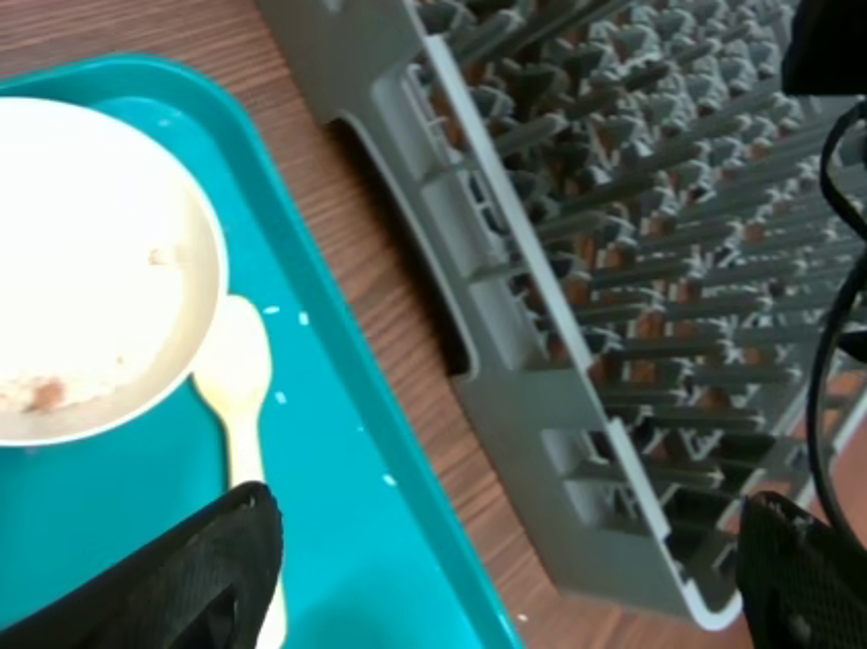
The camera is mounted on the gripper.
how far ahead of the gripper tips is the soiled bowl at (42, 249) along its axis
About 16.5 cm along the axis.
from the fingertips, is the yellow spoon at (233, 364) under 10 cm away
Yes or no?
No.
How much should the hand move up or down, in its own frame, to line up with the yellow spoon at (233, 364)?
It's 9.2 cm down in the gripper's frame.
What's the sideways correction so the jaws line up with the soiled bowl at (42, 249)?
Roughly 18.2 cm left.
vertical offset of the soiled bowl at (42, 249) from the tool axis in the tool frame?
Shift 3.0 cm down.
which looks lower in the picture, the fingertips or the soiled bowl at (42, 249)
In the picture, the fingertips appear lower than the soiled bowl at (42, 249).
